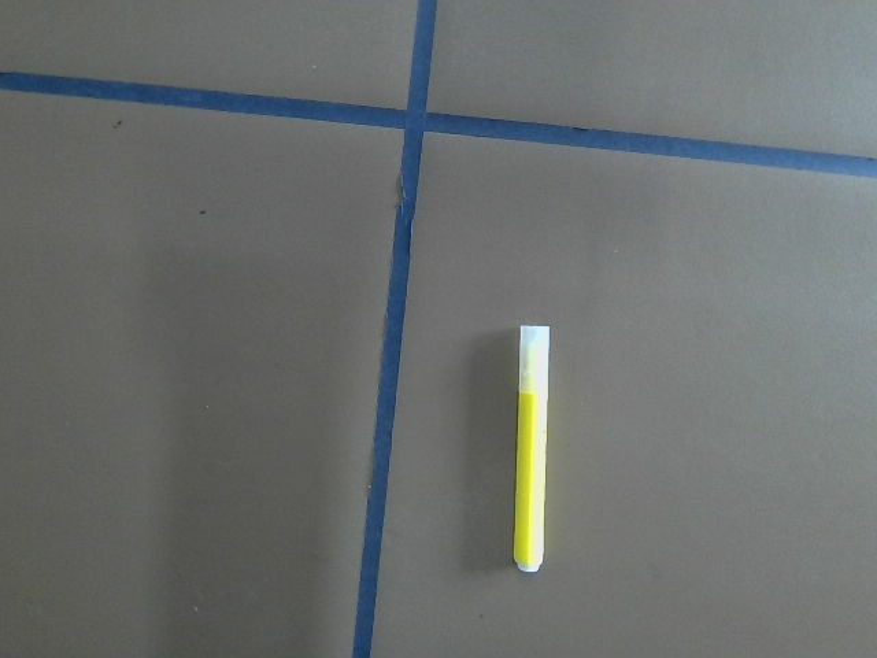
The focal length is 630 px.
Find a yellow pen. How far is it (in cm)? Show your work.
Pixel: (535, 336)
Opposite edges: (528, 572), (534, 327)
Size in pixels = sqrt((534 - 528)**2 + (572 - 327)**2) = 245 px
Physical size ~ 13.3 cm
Depth = focal length * physical size / size in pixels = 630 * 13.3 / 245 = 34.2 cm
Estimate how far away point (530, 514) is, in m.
0.344
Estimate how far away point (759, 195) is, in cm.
34.4
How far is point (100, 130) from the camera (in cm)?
34.2
